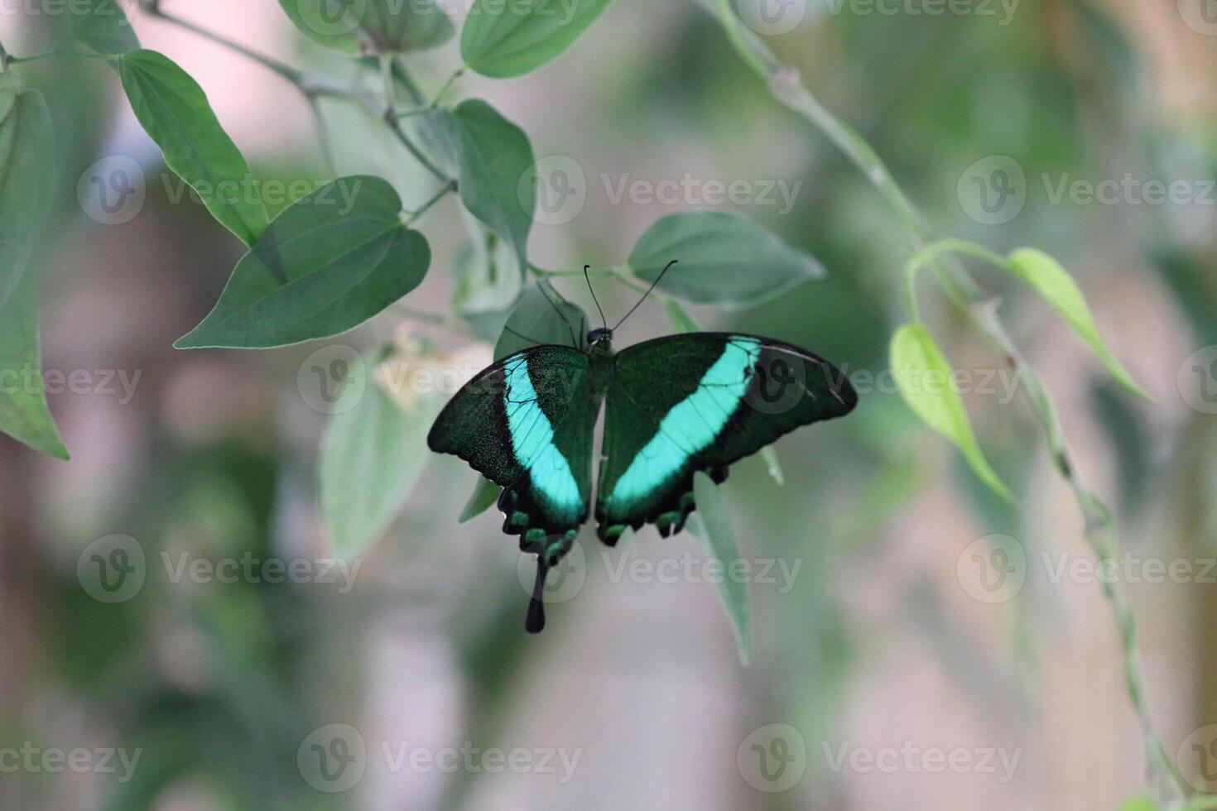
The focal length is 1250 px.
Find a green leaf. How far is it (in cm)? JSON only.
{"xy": [318, 270], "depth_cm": 24.2}
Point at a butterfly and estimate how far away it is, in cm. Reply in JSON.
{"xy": [639, 425], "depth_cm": 28.2}
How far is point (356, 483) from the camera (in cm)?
34.9
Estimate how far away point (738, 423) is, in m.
0.27
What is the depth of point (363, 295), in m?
0.25
